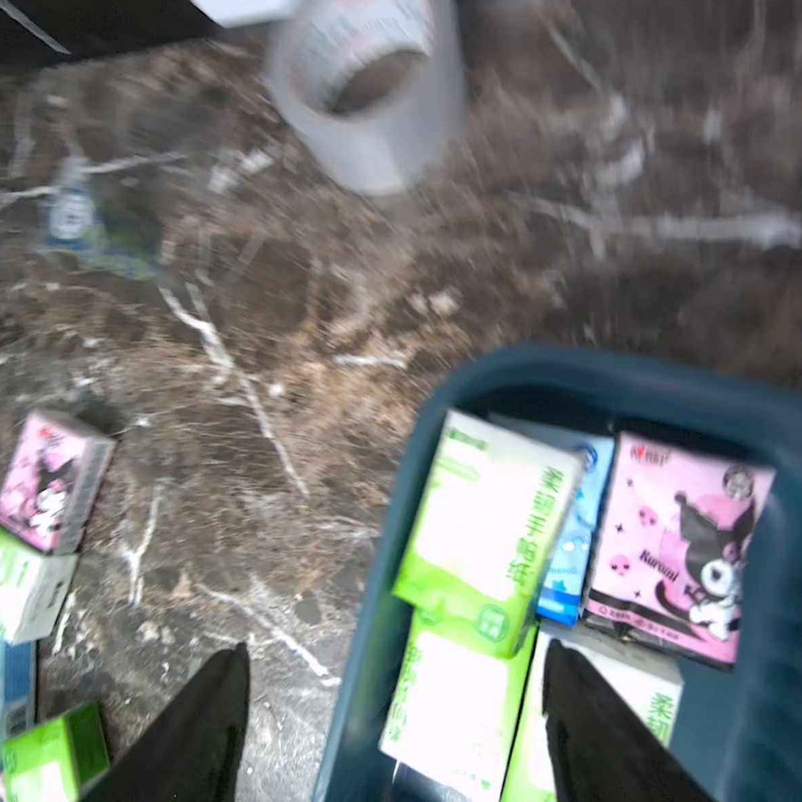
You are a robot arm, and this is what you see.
If someone pokes the right side of the pink cartoon pack at 684,505 from the camera's perspective, does it slide farther or closer with respect to the green-and-white pack at 502,483?
(A) closer (B) farther
(A)
If this camera image were flipped horizontally once, which side of the pink cartoon pack at 684,505 would the green-and-white pack at 502,483 be on: left or right?
(A) left (B) right
(B)
